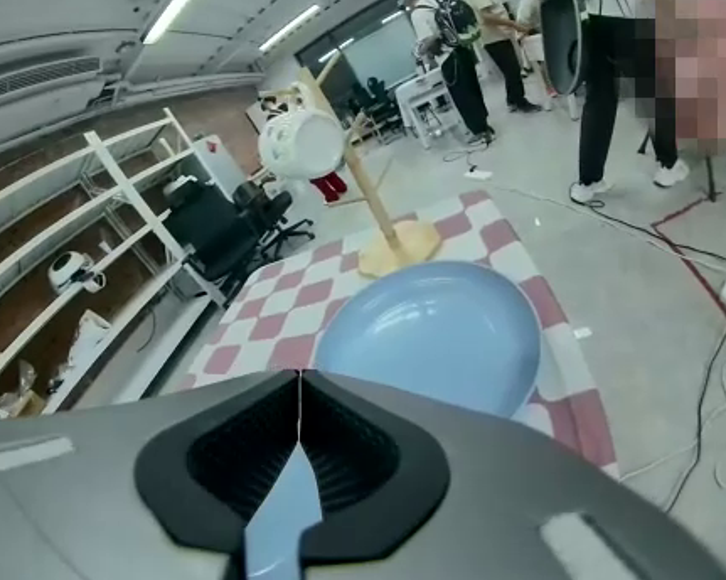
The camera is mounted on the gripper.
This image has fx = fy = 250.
The camera depth at the point at (x=314, y=125) is 267 mm.
Measured point to point, the point at (x=282, y=326) and the point at (x=211, y=117) are 4464 mm apart.
As the crow flies, the point at (x=342, y=76) to the point at (x=112, y=44) is 4193 mm.
Straight-line distance, the point at (x=145, y=348) to the point at (x=314, y=125): 2551 mm.
